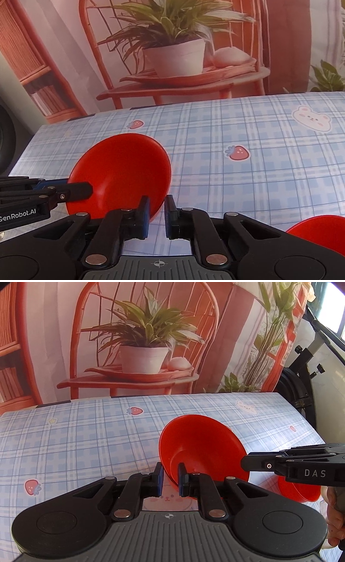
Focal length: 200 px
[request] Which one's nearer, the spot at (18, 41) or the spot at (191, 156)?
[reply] spot at (191, 156)
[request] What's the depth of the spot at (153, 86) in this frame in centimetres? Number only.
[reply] 52.3
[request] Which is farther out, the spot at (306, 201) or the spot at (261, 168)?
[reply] spot at (261, 168)
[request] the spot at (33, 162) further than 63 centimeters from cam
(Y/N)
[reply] N
